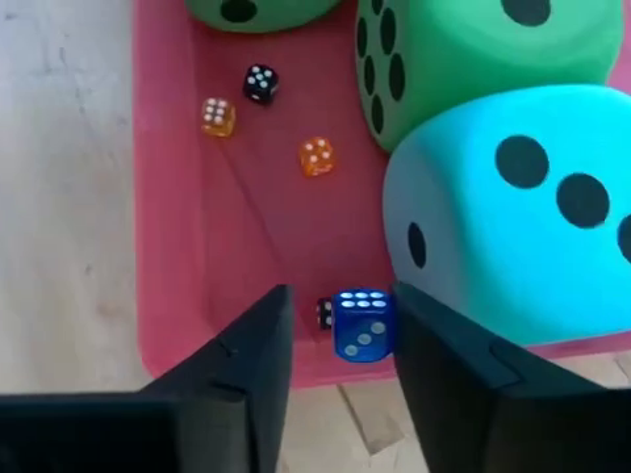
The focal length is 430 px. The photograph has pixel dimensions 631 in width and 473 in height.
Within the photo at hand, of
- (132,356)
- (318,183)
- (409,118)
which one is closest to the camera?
(409,118)

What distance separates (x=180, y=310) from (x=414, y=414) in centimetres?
13.0

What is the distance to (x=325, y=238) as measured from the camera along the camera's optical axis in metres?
0.202

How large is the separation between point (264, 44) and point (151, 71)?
5.9cm

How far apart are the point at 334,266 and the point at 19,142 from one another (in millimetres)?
162

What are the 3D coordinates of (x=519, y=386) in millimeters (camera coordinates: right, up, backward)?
(28, -20, -58)

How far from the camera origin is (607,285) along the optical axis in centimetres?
12.5

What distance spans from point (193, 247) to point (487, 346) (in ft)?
0.498

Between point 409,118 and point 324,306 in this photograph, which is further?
point 324,306

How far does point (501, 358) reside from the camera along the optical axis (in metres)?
0.067

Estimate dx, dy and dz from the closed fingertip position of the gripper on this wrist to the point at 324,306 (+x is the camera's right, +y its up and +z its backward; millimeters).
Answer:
(-5, -13, -84)

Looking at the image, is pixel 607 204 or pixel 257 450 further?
pixel 607 204

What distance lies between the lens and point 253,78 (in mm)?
203

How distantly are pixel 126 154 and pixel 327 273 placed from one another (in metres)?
0.112

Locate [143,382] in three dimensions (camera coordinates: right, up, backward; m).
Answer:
(-0.074, -0.063, -0.184)

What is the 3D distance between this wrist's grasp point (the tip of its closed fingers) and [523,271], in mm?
55

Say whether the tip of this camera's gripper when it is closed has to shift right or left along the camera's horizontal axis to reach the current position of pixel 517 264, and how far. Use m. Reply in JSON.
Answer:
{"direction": "right", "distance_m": 0.050}

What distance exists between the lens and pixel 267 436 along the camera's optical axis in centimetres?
7.3

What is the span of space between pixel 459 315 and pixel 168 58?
0.198 m

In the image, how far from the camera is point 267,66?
218 mm

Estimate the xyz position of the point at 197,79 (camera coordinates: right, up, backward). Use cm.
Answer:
(-5.9, 7.9, -21.3)

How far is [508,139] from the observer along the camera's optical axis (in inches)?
5.18

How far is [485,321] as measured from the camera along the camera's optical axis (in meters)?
0.131

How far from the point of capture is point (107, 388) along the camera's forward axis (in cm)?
18.2

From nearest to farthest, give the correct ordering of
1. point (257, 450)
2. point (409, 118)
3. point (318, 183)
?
point (257, 450)
point (409, 118)
point (318, 183)

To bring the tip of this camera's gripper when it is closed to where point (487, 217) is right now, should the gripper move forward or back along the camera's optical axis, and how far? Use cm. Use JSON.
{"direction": "forward", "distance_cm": 1.8}

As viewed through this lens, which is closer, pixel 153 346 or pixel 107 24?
pixel 153 346
